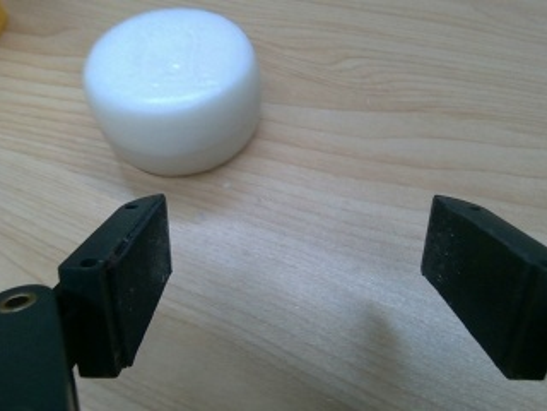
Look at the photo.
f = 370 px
From the camera's point of view, which is nearer: the puck at (171, 88) or the spot at (265, 112)? The puck at (171, 88)
I'm trying to figure out if the spot at (141, 103) or the spot at (65, 41) is closer to the camera. Which? The spot at (141, 103)
Determine whether the spot at (48, 96) is located at a distance greater than 400 millimetres from the camera. No
Distance between the spot at (195, 386) and the spot at (265, 112) please
Measure in millimeters. No need to be exact. Don't use digits. One hundred fourteen millimetres
Okay, the spot at (94, 21) versus the spot at (195, 386): which one's closer to the camera? The spot at (195, 386)
How far does the spot at (224, 307) lie from the point of view of this shot (millimeters)? No need to be exact. Don't use digits. One hundred twenty millimetres
